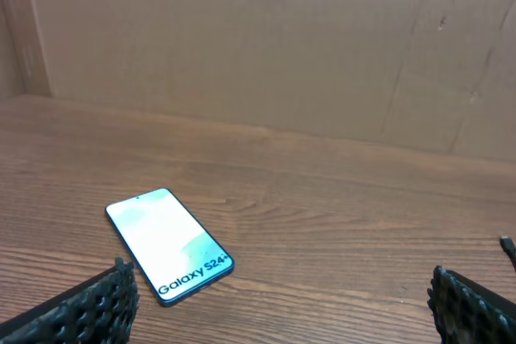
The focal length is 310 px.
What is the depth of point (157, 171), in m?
0.442
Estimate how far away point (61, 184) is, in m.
0.389
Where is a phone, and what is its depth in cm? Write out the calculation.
Pixel: (182, 257)
Opposite edges: (134, 260), (198, 221)
Size in the image = sqrt((198 - 134)**2 + (260 - 221)**2) = 75 px
Physical size ~ 7.4 cm
Distance from the camera = focal length * physical size / size in the image = 310 * 7.4 / 75 = 30.6 cm
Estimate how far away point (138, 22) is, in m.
0.554
